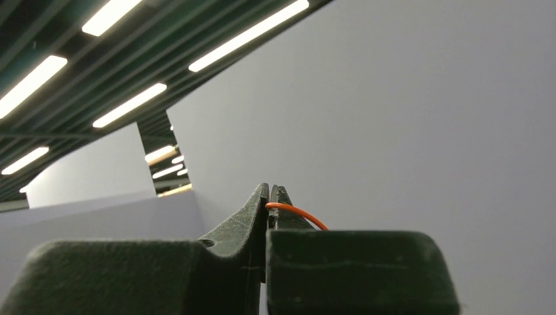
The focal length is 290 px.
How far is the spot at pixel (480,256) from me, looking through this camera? 56.6 centimetres
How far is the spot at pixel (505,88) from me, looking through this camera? 51.4 centimetres
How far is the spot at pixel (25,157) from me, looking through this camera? 361.7 centimetres
